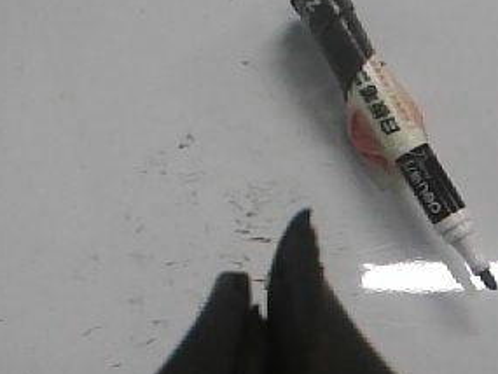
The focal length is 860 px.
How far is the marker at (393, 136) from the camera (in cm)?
33.9
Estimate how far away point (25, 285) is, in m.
0.339
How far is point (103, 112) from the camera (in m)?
0.353
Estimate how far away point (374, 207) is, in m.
0.342
